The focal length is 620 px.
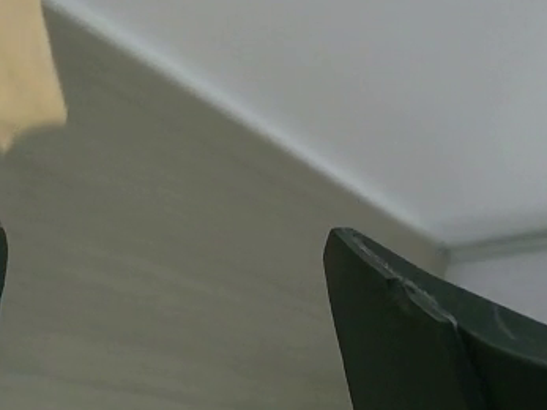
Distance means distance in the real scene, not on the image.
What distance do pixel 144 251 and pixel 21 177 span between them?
5.54 inches

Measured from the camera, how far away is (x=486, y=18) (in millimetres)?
566

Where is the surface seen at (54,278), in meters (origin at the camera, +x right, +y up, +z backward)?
(-0.180, -0.061, -0.494)

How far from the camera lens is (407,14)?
0.562m

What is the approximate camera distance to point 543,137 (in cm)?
76.4

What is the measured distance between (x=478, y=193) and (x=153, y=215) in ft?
1.667

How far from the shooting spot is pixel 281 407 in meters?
0.684

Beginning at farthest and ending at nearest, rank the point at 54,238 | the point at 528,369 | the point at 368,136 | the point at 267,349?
the point at 368,136 > the point at 267,349 > the point at 54,238 > the point at 528,369

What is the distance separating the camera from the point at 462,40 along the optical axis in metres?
0.596

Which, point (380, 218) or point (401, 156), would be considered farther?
point (380, 218)

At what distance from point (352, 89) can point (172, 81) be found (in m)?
0.192

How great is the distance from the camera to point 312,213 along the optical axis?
2.691 feet

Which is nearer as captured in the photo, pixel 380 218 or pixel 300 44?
pixel 300 44

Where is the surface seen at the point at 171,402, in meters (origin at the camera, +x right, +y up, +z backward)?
(-0.093, -0.178, -0.564)

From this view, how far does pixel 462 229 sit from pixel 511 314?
0.978m

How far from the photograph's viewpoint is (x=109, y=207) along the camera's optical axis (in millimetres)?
557

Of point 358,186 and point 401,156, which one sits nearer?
point 401,156

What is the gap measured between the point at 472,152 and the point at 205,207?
0.349 m

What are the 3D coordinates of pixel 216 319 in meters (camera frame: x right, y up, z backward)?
(-0.059, -0.115, -0.635)

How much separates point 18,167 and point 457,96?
458 mm

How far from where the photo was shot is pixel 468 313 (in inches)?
3.78

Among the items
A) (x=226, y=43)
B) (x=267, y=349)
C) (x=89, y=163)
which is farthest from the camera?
(x=267, y=349)

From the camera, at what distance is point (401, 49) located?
0.607 meters
